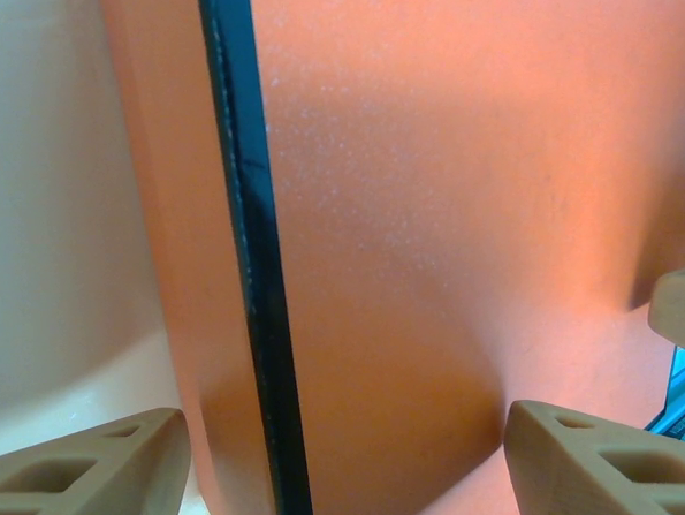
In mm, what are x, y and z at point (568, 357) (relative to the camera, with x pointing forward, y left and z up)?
(105, -53, -24)

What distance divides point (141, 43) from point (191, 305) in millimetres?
44

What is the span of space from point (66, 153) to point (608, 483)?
117 millimetres

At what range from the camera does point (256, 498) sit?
0.230 feet

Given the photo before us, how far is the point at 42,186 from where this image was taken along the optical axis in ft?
0.32

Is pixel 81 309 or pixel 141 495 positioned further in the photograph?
pixel 81 309

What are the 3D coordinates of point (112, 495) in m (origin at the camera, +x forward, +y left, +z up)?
(0.066, 0.034, -0.036)

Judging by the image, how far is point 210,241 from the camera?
0.06 meters

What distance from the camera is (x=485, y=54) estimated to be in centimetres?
6.8

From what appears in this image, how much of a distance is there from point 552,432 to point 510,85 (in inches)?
2.29

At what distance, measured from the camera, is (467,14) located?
6.5 centimetres

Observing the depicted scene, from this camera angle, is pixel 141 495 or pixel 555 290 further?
pixel 555 290

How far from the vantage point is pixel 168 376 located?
0.12m

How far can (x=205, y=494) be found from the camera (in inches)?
4.93

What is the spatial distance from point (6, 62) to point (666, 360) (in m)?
0.20

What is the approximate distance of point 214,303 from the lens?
6.5cm

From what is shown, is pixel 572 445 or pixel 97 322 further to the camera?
pixel 97 322

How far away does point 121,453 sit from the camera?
2.82 inches

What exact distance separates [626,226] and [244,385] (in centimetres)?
9.6

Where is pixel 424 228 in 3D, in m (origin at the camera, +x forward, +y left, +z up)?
(0.068, -0.012, 0.004)

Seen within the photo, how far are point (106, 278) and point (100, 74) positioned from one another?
4.7cm
